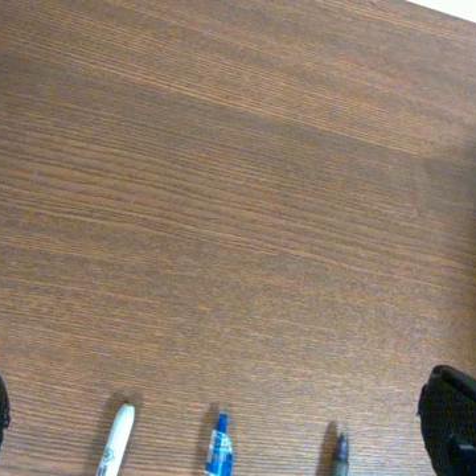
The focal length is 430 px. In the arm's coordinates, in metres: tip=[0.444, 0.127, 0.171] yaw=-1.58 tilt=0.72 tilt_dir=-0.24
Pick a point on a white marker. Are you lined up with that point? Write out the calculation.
White marker: pixel (123, 422)
Spot straight below the gripper: (161, 360)
Error right in the picture ≈ -0.021 m
Error up in the picture ≈ -0.034 m
Picture right, in the arm's axes = (cos(yaw), sin(yaw)) = (cos(-1.58), sin(-1.58)) = (-0.009, -1.000)
Picture up, in the arm's axes = (-sin(yaw), cos(yaw)) = (1.000, -0.009)
Move = error right · picture right + error up · picture up = -0.021 · (-0.009, -1.000) + (-0.034) · (1.000, -0.009) = (-0.034, 0.021) m
New position = tip + move = (0.444, 0.127) + (-0.034, 0.021) = (0.410, 0.148) m
Length of the move = √((-0.034)² + 0.021²) = 0.040 m
Lined up (within 0.02 m)? 0.040 ≥ 0.02, so no
